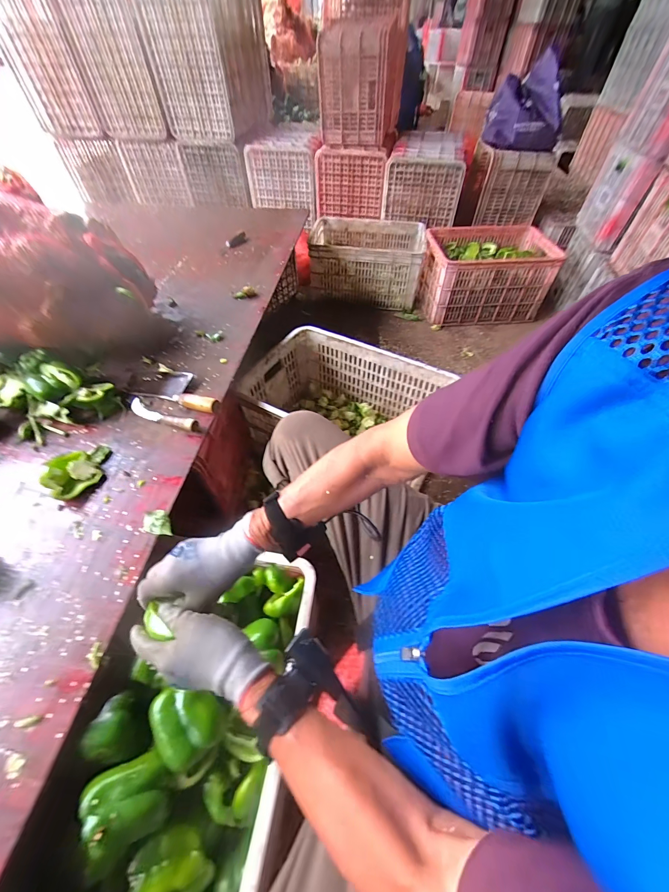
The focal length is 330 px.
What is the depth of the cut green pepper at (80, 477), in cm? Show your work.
Opposite edges: (39, 482), (112, 452)
Physical size ≈ 14.3 cm
Size in the image = √((112 − 39)² + (482 − 452)²) = 79 px
Depth = focal length × physical size ÷ size in the image = 330 × 14.3 ÷ 79 = 59.7 cm
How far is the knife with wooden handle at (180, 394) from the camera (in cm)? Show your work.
Opposite edges: (133, 388), (217, 409)
Physical size ≈ 19.2 cm
Size in the image = √((217 − 133)² + (409 − 388)²) = 87 px
Depth = focal length × physical size ÷ size in the image = 330 × 19.2 ÷ 87 = 72.8 cm
